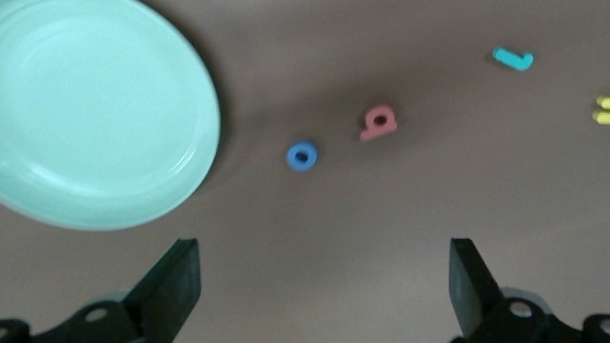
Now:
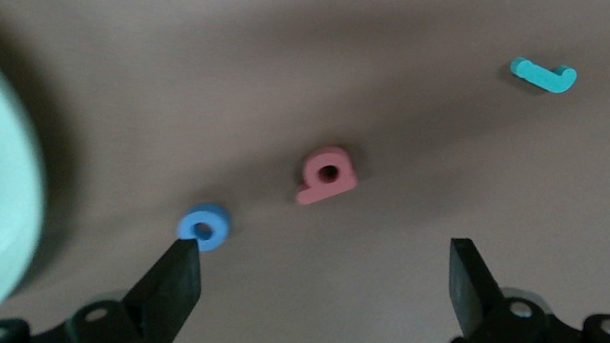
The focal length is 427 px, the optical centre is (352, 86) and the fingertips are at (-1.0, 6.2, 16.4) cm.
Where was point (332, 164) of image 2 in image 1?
[382, 114]
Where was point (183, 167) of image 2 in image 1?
[291, 114]
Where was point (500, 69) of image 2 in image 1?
[486, 55]
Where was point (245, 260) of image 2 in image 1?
[326, 177]
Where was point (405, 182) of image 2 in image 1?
[427, 127]
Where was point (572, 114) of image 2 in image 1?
[531, 83]
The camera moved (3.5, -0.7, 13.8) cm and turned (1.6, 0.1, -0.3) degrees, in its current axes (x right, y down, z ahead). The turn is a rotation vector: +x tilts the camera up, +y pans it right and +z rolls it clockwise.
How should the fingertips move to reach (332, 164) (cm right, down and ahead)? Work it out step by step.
In image 1: (382, 114)
Lens distortion: small
Without the rotation = (382, 114) rotated by (-1.6, -0.1, 0.3) degrees = (381, 126)
Parallax in x = 381 - 332 = 49 px
Pixels from centre = 381 - 352 = 29 px
Depth = (focal length · move right - pixels from centre · move ahead) / parallax = (427 · 3.5 - 29 · 13.8) / 49 = (1494.5 - 400.2) / 49 = 1094.3 / 49 = 22.3 cm
Right of the camera = (x - centre x) · depth / focal length = (332 - 352) · 22.3 / 427 = -1.0 cm
Down from the camera = (y - centre y) · depth / focal length = (164 - 86) · 22.3 / 427 = 4.1 cm
From the fingertips = (right, down, depth) - fingertips = (-1.0, 4.1, 22.3) - (-1.0, 6.2, 16.4) = (0.0, -2.1, 5.9) cm
Between the fingers? no
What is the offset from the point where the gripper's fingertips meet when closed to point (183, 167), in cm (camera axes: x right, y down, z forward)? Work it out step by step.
In image 1: (291, 114)
Lens distortion: small
Without the rotation = (291, 114) rotated by (-1.6, -0.1, 0.3) degrees = (290, 126)
Parallax in x = 290 - 183 = 107 px
Pixels from centre = 290 - 352 = -62 px
Depth = (focal length · move right - pixels from centre · move ahead) / parallax = (427 · 3.5 - (-62) · 13.8) / 107 = (1494.5 - (-855.6)) / 107 = 2350.1 / 107 = 22.0 cm
Right of the camera = (x - centre x) · depth / focal length = (183 - 352) · 22.0 / 427 = -8.7 cm
Down from the camera = (y - centre y) · depth / focal length = (167 - 86) · 22.0 / 427 = 4.2 cm
From the fingertips = (right, down, depth) - fingertips = (-8.7, 4.2, 22.0) - (-1.0, 6.2, 16.4) = (-7.7, -2.0, 5.6) cm
Between the fingers? no
